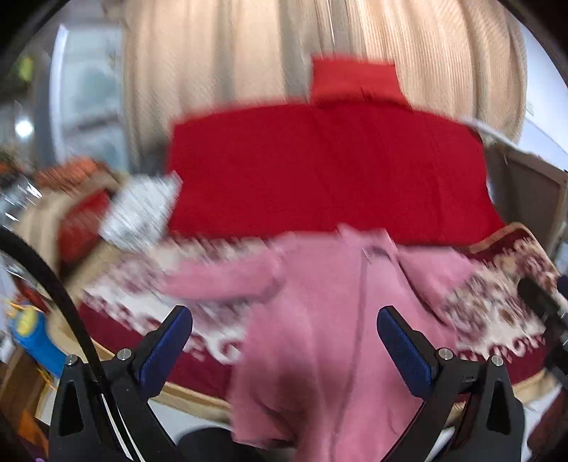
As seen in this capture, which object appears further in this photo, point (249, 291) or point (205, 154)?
point (205, 154)

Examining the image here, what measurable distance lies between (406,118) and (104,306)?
1.195 meters

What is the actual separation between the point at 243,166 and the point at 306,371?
708 millimetres

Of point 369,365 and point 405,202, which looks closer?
point 369,365

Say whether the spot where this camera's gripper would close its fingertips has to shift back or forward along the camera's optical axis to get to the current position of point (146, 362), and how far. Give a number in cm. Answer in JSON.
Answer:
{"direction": "back", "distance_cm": 6.6}

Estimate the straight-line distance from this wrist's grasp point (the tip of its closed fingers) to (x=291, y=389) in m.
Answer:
0.235

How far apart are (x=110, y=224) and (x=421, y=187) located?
3.756 ft

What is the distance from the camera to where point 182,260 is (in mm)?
620

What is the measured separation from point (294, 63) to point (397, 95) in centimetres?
51.6

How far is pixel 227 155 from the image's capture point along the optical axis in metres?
0.791

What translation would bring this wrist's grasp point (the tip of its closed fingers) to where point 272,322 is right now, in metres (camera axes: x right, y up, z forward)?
(-0.020, -0.112, 0.260)

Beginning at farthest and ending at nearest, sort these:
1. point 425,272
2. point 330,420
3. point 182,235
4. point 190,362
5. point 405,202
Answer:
point 182,235 → point 405,202 → point 425,272 → point 190,362 → point 330,420

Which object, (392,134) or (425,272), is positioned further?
(392,134)

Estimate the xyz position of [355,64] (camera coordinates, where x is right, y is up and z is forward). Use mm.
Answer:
(331, 824, 702)

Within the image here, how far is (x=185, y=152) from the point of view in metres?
0.836

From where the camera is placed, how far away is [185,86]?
863 mm

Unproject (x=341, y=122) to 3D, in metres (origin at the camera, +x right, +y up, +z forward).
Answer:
(0.217, 0.452, 0.699)

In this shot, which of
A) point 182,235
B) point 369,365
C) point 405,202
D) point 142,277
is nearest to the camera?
point 369,365

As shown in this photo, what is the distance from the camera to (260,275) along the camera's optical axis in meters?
0.472

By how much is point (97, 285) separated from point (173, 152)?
0.661 meters

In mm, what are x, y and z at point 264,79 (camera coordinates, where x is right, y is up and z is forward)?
(-92, 808, 846)

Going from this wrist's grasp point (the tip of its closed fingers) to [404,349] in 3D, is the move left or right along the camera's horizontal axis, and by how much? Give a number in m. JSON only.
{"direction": "right", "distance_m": 0.057}

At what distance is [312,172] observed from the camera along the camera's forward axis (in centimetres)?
72.4

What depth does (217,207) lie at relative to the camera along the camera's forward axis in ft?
2.574

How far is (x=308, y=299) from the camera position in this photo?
0.430m

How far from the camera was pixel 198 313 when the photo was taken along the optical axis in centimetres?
43.2

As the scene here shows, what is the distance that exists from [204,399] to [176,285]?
279mm
